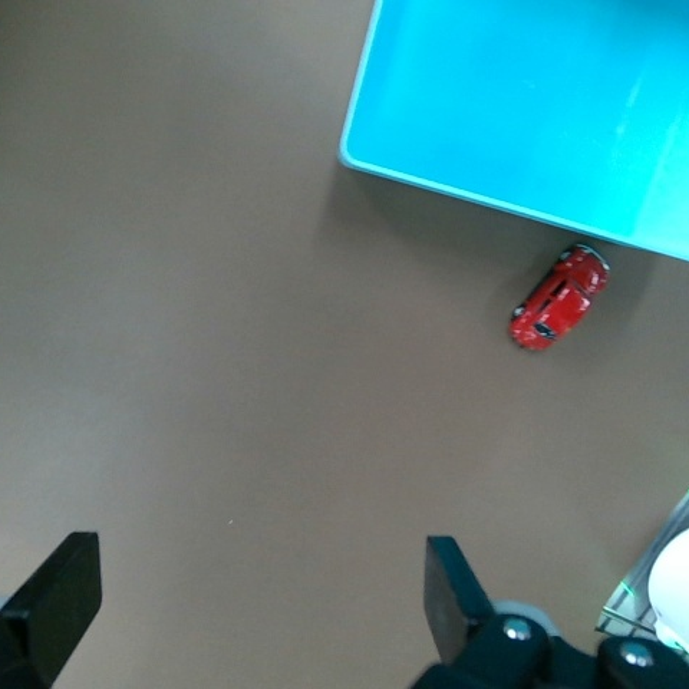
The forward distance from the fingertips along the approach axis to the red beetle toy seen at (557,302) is 0.295 meters.
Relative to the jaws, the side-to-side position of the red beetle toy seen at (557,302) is 0.220 meters right.
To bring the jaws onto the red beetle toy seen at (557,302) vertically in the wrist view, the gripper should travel 0.062 meters up.
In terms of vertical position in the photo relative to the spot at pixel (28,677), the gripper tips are further up.
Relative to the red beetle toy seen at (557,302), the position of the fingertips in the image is lower.
